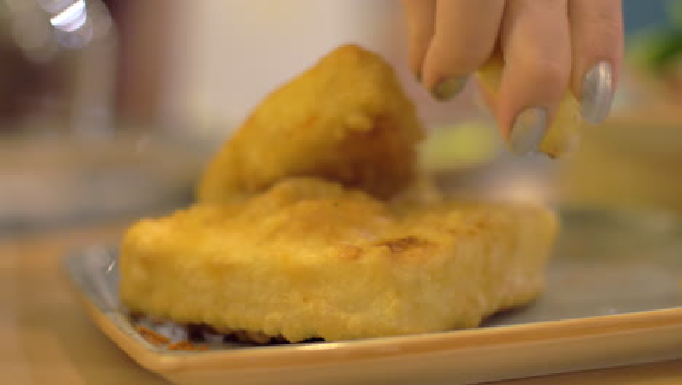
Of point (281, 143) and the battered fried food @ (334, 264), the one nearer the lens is the battered fried food @ (334, 264).
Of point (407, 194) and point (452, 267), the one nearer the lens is point (452, 267).
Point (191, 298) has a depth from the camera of 23.9 cm.
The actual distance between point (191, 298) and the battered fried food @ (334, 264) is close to 3.5 cm.
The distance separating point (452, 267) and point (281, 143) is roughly 6.1 cm.
